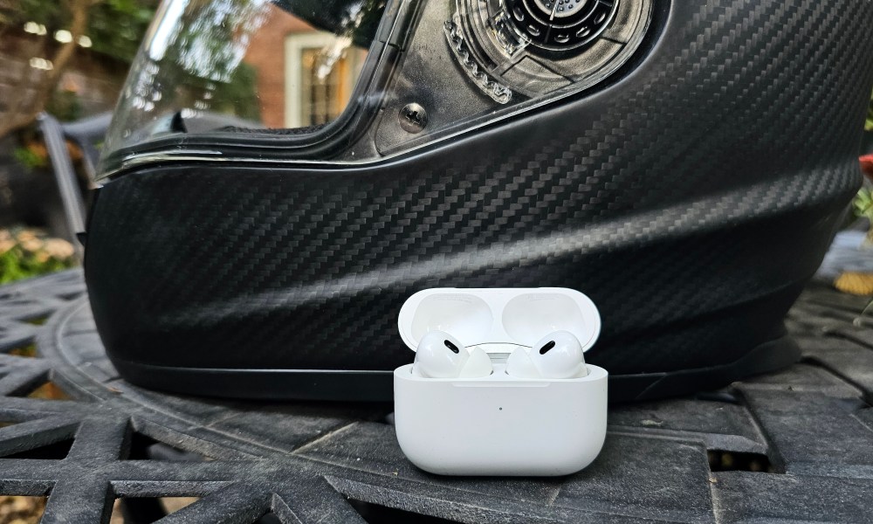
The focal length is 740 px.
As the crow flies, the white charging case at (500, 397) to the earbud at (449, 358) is 2 cm.
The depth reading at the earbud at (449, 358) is 21 cm.
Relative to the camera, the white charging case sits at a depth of 21 cm.
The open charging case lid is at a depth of 24 cm.
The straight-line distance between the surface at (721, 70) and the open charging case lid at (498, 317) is 11 cm.
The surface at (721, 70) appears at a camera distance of 25 cm.
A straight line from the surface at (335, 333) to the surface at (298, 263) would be 3 cm long.
